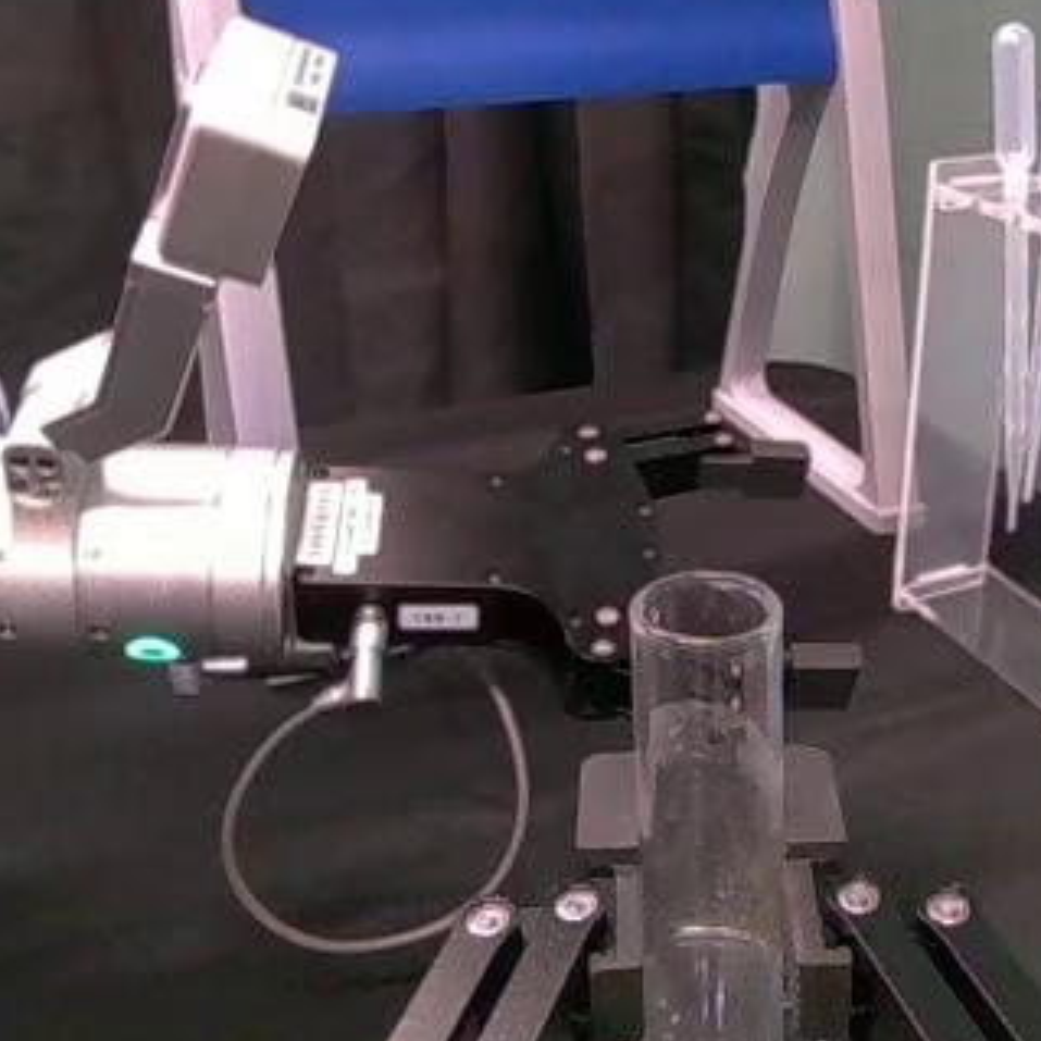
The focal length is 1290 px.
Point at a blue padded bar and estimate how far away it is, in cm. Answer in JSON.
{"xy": [481, 17], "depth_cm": 51.5}
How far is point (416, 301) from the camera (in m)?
1.12
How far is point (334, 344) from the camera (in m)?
1.16
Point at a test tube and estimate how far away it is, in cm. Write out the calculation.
Pixel: (735, 840)
Edges: (640, 813), (781, 811)
Span in the image = √((781 - 640)² + (813 - 811)²) = 141 px
Physical span ≈ 1.6 cm
Distance from the camera = focal length · physical span / span in the image = 1290 · 1.6 / 141 = 14.6 cm
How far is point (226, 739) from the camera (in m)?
0.47
